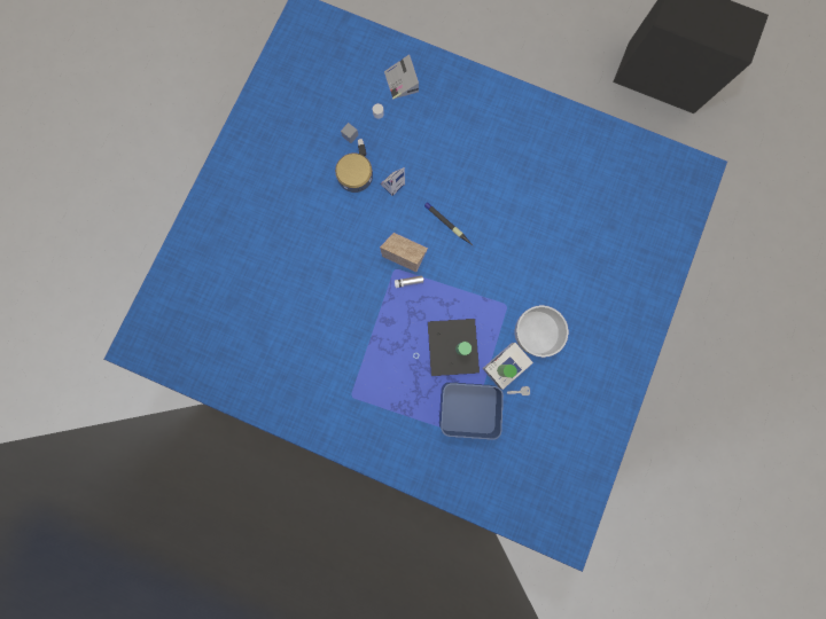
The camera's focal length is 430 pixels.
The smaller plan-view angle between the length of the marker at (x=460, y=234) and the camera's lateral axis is 42 degrees.
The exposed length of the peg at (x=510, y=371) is 6.8 centimeters.
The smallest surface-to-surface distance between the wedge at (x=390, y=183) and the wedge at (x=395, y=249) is 8.9 centimeters.
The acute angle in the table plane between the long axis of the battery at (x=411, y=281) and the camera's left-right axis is 10 degrees.
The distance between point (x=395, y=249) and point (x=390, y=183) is 14.8 centimeters.
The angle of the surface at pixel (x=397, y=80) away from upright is 61 degrees.
